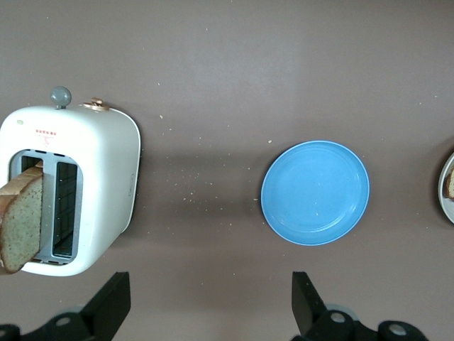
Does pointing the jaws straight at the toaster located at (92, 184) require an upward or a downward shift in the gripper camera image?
Looks like up.

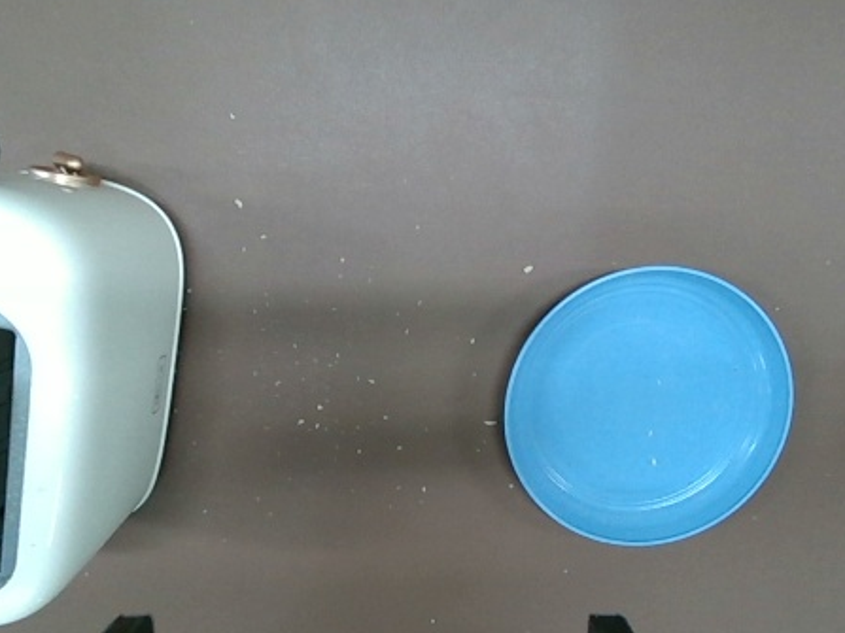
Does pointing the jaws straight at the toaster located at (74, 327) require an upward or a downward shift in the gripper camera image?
Looks like up.

